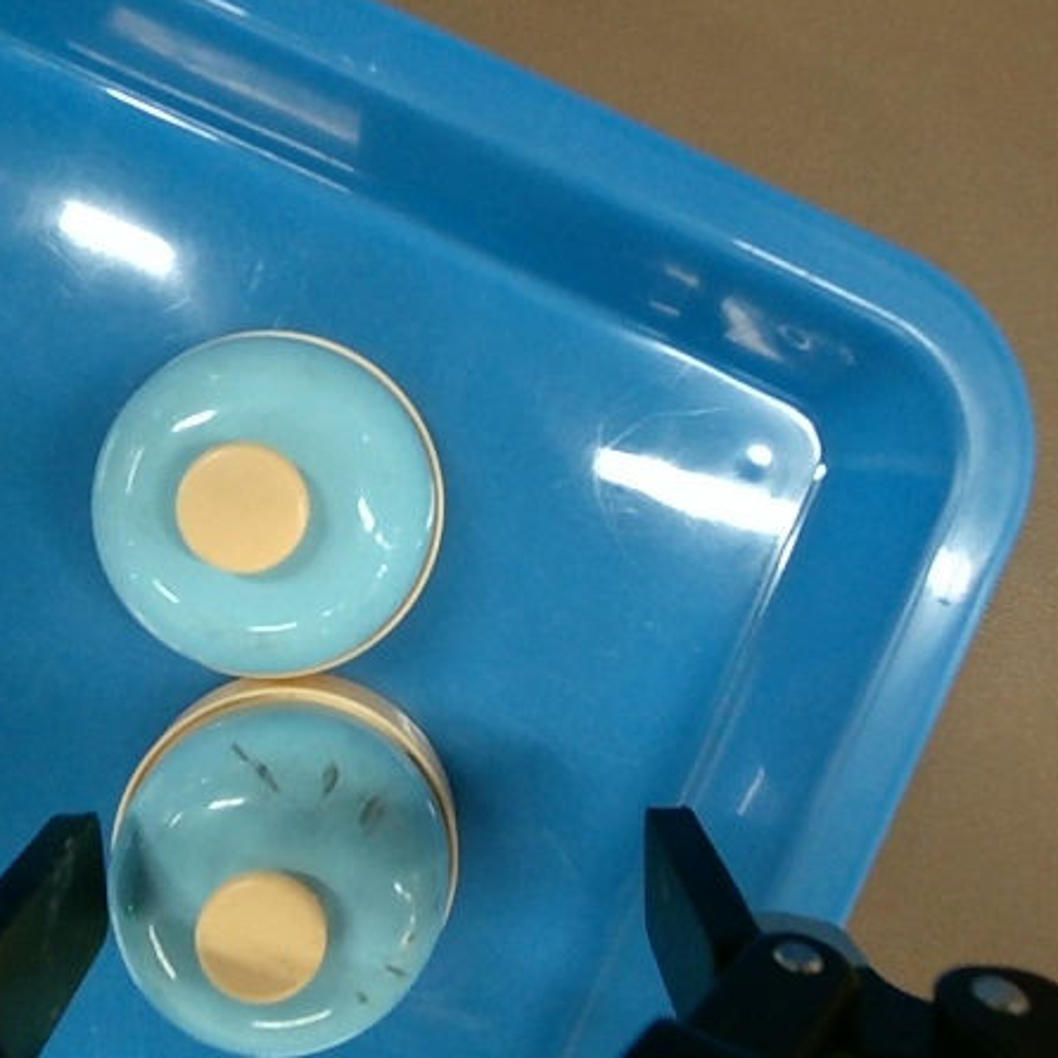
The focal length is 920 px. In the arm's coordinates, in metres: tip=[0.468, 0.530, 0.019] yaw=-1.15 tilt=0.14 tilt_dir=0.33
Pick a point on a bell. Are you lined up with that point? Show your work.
Bell: pixel (285, 869)
Where the gripper would land: (374, 826)
Gap right in the picture ≈ -0.012 m
Gap up in the picture ≈ 0.002 m
Picture right, in the arm's axes = (cos(yaw), sin(yaw)) = (cos(-1.15), sin(-1.15)) = (0.408, -0.913)
Picture up, in the arm's axes = (-sin(yaw), cos(yaw)) = (0.913, 0.408)
Move = gap right · picture right + gap up · picture up = -0.012 · (0.408, -0.913) + 0.002 · (0.913, 0.408) = (-0.003, 0.012) m
Goal = tip + move = (0.468, 0.530) + (-0.003, 0.012) = (0.465, 0.542) m
Distance to move = √((-0.003)² + 0.012²) = 0.012 m
Lined up (within 0.02 m)? 0.012 < 0.02, so yes
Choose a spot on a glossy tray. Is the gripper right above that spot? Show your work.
Glossy tray: pixel (857, 537)
Where the gripper would land: (374, 826)
Gap right in the picture ≈ 0.090 m
Gap up in the picture ≈ 0.050 m
Picture right, in the arm's axes = (cos(yaw), sin(yaw)) = (cos(-1.15), sin(-1.15)) = (0.408, -0.913)
Picture up, in the arm's axes = (-sin(yaw), cos(yaw)) = (0.913, 0.408)
Move = gap right · picture right + gap up · picture up = 0.090 · (0.408, -0.913) + 0.050 · (0.913, 0.408) = (0.082, -0.062) m
Goal = tip + move = (0.468, 0.530) + (0.082, -0.062) = (0.550, 0.468) m
Distance to move = √(0.082² + (-0.062)²) = 0.103 m
Lined up (within 0.02 m)? 0.103 ≥ 0.02, so no
